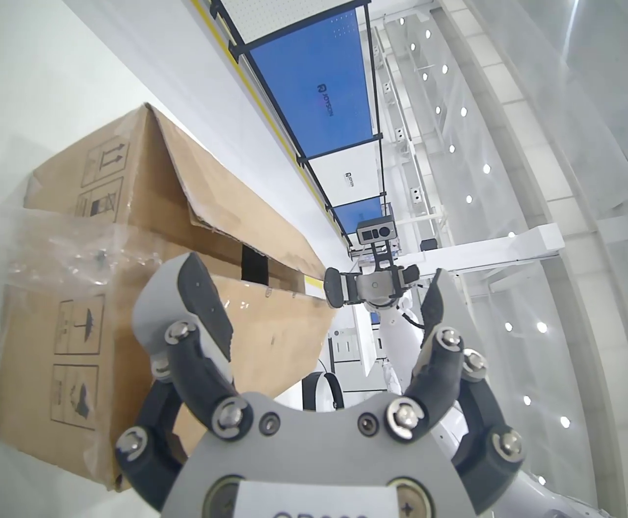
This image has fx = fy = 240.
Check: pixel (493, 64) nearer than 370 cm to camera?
no

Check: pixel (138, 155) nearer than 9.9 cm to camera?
no

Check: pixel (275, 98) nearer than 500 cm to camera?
yes

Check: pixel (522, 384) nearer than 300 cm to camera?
no

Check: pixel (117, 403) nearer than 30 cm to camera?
yes

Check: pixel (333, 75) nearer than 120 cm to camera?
no

